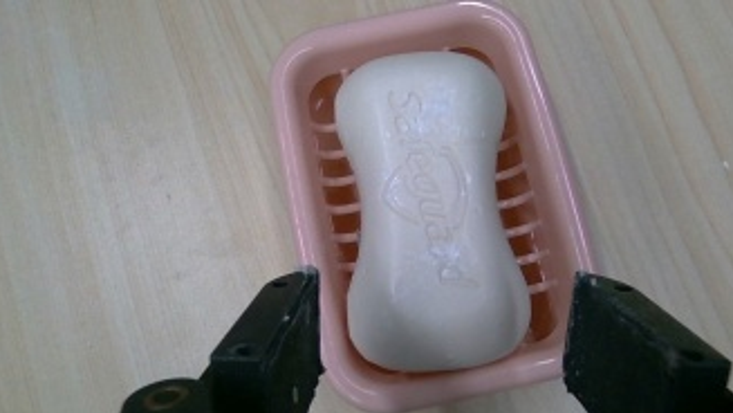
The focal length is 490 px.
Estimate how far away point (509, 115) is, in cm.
15.7
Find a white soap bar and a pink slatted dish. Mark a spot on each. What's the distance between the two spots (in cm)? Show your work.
White soap bar: at (431, 212), depth ≈ 12.6 cm
Pink slatted dish: at (303, 203), depth ≈ 14.4 cm
Offset across the image ≈ 3.7 cm
Depth offset = 14.4 - 12.6 = 1.8 cm
Total distance = √(offset across the image² + depth offset²) = √(3.7² + 1.8²) = 4.1 cm
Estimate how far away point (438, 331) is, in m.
0.126
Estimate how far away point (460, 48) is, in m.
0.157
